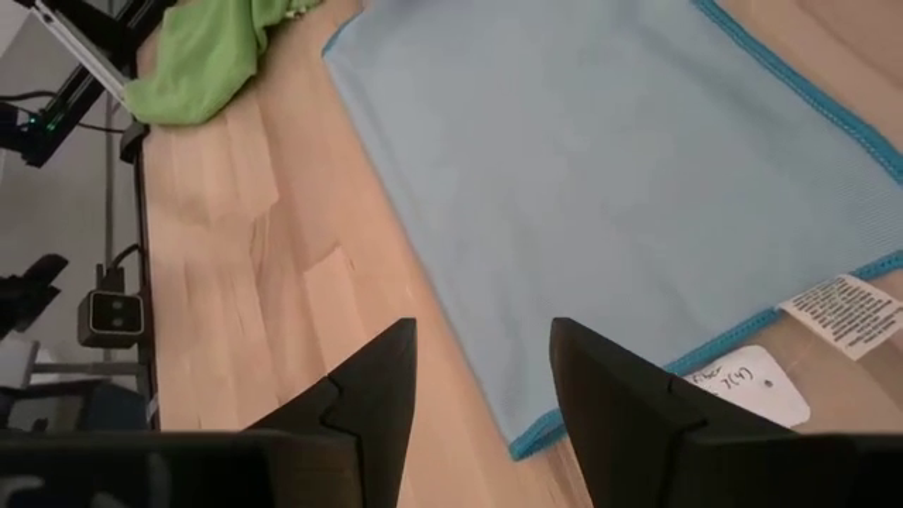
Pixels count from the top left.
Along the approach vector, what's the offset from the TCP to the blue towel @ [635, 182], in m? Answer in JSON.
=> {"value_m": 0.138}
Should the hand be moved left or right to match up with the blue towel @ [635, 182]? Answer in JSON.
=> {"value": "right"}
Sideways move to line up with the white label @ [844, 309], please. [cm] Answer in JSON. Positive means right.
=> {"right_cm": 14.8}
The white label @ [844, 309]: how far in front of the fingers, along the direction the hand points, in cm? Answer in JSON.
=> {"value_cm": 6.6}
